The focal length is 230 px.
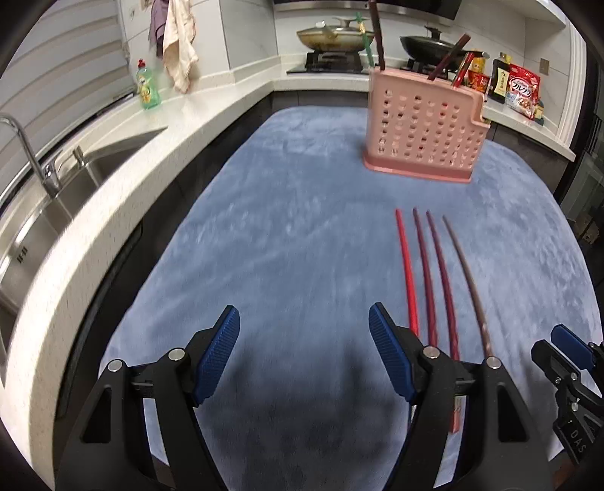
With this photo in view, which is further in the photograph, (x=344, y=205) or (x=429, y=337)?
(x=344, y=205)

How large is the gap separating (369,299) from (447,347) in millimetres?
85

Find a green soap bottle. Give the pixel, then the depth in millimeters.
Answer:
(147, 85), 575 millimeters

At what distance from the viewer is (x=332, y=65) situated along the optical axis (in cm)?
70.7

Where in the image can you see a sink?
(49, 196)

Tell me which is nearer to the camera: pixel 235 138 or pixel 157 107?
pixel 235 138

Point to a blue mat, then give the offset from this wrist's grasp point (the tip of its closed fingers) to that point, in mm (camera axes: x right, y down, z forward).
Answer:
[295,234], offset (-8, -46, 111)

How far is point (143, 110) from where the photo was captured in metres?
0.665

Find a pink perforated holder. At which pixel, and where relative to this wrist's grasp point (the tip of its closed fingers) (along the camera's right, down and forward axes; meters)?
(422,128), offset (0.156, -0.187, 0.116)

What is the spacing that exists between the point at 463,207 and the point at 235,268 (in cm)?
29.6

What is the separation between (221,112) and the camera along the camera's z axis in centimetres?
39.4

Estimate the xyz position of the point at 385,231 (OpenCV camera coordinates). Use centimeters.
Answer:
(8.8, -1.4, 23.8)

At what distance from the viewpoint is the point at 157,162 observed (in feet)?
0.882

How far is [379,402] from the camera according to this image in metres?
0.136

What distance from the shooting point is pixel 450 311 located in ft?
0.563

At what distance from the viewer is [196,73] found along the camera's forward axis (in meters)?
0.593

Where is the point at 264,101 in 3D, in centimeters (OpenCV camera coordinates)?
(-11.7, -43.8, 60.5)

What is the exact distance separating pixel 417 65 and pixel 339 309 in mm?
1072

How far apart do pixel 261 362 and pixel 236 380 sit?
2.6 cm

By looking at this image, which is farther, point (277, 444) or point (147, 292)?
point (147, 292)

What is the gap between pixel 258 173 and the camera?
32.0 centimetres
